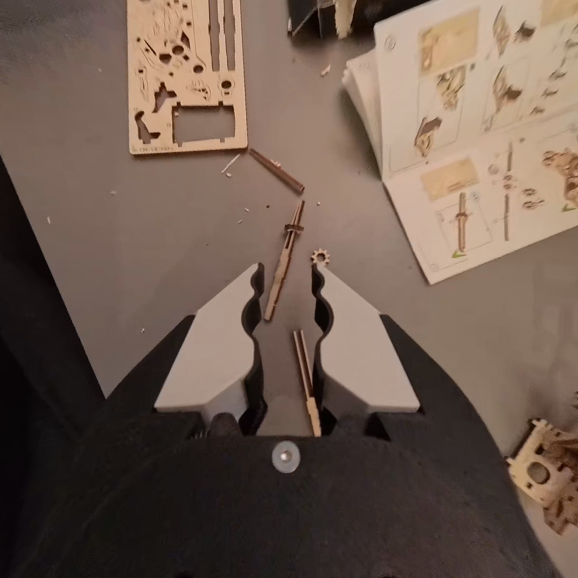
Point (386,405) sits 6.3 cm from the camera.
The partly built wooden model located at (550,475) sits 16.3 cm from the camera.
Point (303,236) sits 18.7 cm from the camera.
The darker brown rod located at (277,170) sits 18.6 cm from the camera.
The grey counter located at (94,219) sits 18.6 cm from the camera.
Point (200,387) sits 6.7 cm from the camera.
